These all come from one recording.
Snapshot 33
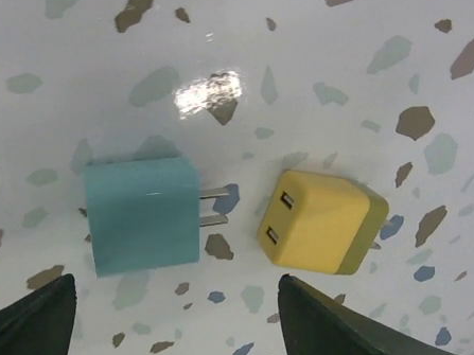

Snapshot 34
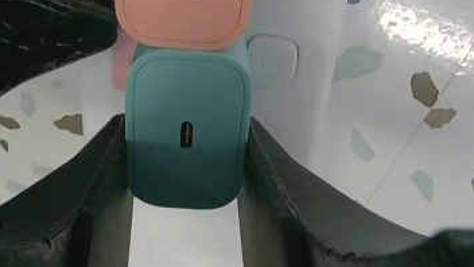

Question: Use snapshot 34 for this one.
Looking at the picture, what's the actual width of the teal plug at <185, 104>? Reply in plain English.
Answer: 2.7 cm or so.

